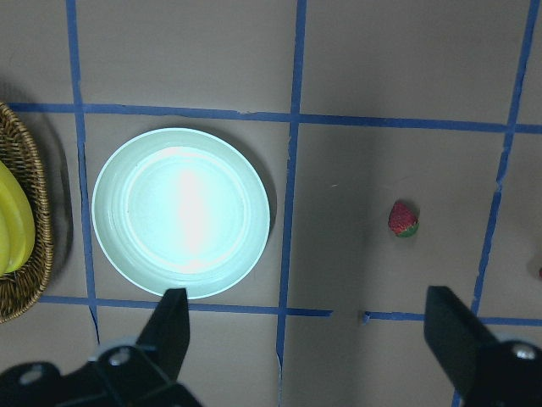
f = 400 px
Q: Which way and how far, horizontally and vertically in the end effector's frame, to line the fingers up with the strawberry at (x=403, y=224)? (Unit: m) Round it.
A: Shift 0.12 metres to the right and 0.04 metres down.
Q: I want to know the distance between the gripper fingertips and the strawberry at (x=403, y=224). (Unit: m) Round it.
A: Looks like 0.31 metres.
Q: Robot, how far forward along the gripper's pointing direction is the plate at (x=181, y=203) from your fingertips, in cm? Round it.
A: The plate at (x=181, y=203) is 29 centimetres ahead.
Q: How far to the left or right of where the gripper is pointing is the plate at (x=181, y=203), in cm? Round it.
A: Should be 13 centimetres to the left.
